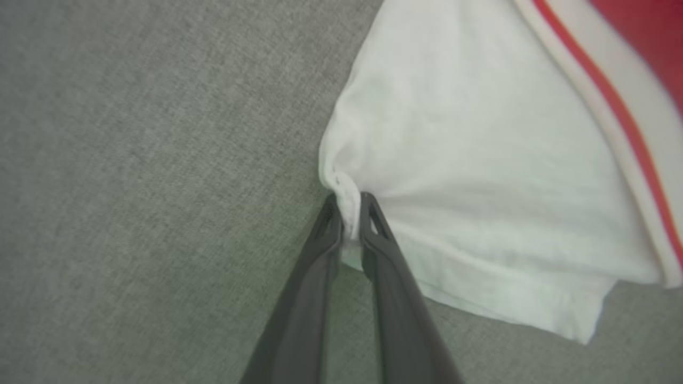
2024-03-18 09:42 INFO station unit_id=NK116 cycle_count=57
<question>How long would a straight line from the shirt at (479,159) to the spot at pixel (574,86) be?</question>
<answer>Approximately 4.8 cm.</answer>
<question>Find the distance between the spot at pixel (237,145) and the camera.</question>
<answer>Approximately 8.9 cm.</answer>
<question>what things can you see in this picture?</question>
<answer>there's a white and red piece of cloth, a dark two-fingered gripper and a grey surface.</answer>
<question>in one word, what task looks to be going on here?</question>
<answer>folding</answer>
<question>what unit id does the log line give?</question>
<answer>the unit id is NK116.</answer>
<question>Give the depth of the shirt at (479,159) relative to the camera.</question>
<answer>Approximately 10.0 cm.</answer>
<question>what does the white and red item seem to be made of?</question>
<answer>it looks like it's made of soft fabric.</answer>
